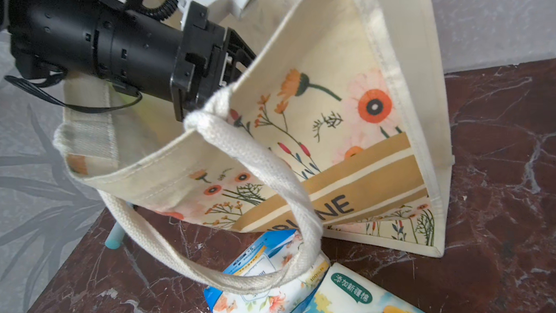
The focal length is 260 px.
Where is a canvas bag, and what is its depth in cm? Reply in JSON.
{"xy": [336, 104], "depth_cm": 18.1}
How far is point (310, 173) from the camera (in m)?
0.225
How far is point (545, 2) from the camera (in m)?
0.379
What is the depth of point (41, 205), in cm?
61.2
